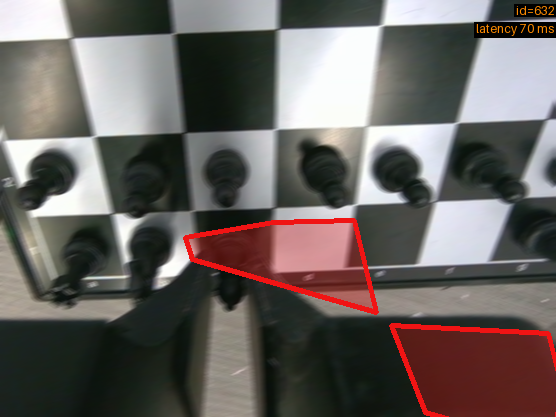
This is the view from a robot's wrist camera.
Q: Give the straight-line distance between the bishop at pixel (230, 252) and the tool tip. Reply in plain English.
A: Distance from the fingertips to the bishop at pixel (230, 252): 0.2 inches.
